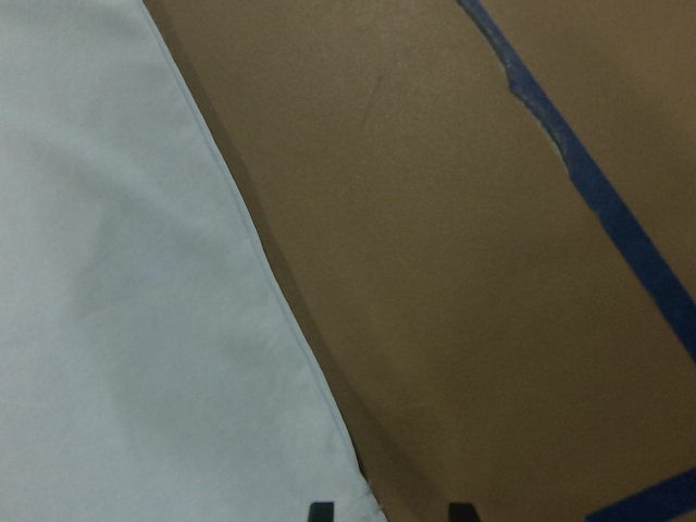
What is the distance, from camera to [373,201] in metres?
0.20

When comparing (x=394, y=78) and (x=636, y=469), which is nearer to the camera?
(x=636, y=469)

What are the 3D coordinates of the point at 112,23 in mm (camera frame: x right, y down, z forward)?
(-118, -118, 251)

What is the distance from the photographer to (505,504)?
16.2 centimetres

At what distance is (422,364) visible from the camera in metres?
0.18

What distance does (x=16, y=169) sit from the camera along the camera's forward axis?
0.811 ft

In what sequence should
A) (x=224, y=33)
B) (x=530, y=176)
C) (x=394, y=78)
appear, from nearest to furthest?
1. (x=530, y=176)
2. (x=394, y=78)
3. (x=224, y=33)

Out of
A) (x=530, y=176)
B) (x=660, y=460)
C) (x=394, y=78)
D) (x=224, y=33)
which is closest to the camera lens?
(x=660, y=460)

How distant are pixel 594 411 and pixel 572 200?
0.07 meters

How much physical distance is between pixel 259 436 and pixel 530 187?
0.442 ft

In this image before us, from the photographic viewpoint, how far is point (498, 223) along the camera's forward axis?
0.18 meters

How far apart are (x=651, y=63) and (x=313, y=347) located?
159mm

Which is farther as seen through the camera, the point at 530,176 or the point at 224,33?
the point at 224,33

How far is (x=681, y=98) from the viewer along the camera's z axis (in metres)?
0.17

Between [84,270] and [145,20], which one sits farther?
[145,20]

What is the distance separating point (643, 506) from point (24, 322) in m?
0.25

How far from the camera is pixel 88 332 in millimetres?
217

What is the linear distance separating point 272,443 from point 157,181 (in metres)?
0.12

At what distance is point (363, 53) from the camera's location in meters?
0.21

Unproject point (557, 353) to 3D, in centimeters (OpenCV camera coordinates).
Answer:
(6.9, 3.1, 16.7)

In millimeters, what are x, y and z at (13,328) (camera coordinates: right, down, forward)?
(-152, 32, 227)

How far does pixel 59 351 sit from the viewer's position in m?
0.22

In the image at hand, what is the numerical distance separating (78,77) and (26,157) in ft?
0.15
